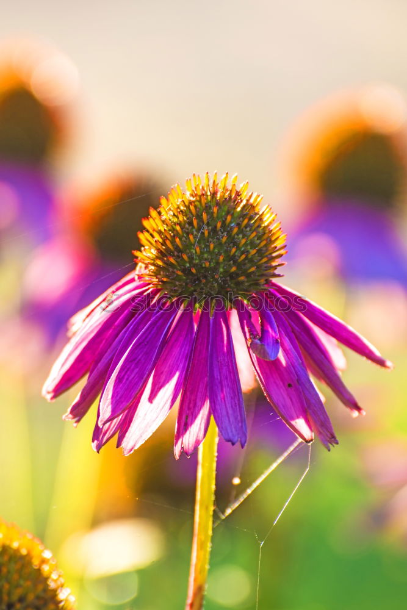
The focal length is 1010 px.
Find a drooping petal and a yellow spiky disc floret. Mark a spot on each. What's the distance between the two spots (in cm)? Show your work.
Drooping petal: pixel (194, 393), depth ~ 20.9 cm
Yellow spiky disc floret: pixel (211, 241), depth ~ 23.7 cm
Difference in the image plane ~ 3.3 cm
Depth difference = 23.7 - 20.9 = 2.8 cm
Total distance = sqrt(difference in the image plane**2 + depth difference**2) = sqrt(3.3**2 + 2.8**2) = 4.3 cm
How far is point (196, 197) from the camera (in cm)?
24.5
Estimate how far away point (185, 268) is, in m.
0.233
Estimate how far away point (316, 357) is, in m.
0.225
